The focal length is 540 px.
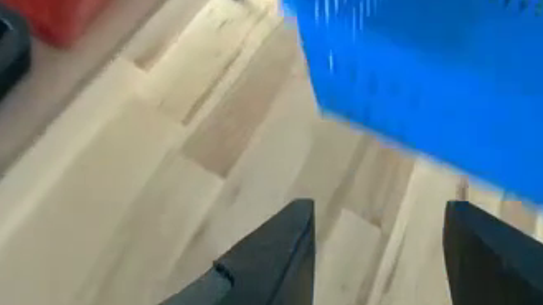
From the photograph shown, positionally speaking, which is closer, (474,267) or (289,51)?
(474,267)

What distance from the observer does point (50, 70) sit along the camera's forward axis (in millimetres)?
225

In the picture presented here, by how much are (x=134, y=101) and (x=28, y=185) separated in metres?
0.09

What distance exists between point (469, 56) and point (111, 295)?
0.25 meters

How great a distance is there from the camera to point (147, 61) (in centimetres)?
41.6

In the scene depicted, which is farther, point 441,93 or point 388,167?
point 388,167

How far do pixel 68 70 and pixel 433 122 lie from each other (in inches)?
5.81

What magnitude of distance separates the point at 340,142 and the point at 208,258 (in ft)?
0.48

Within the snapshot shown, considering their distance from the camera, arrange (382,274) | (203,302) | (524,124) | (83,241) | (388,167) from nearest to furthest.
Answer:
(203,302) → (524,124) → (83,241) → (382,274) → (388,167)

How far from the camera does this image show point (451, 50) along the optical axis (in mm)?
255

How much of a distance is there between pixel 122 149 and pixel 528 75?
264 mm

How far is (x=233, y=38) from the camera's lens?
0.45 m

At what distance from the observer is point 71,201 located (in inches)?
13.93

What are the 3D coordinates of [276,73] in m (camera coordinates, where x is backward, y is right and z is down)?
(-0.451, 0.005, -0.067)

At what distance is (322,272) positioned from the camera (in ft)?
1.26

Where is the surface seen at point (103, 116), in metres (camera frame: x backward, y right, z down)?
(-0.385, -0.114, -0.026)

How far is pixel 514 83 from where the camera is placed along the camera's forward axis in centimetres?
24.7

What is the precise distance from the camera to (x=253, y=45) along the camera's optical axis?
457mm

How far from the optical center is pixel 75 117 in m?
0.38

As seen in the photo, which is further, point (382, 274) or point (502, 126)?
point (382, 274)

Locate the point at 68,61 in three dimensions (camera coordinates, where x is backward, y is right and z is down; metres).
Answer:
(-0.229, -0.082, -0.037)

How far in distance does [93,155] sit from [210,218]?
0.286ft

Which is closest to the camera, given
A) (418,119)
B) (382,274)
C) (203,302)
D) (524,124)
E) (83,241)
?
(203,302)
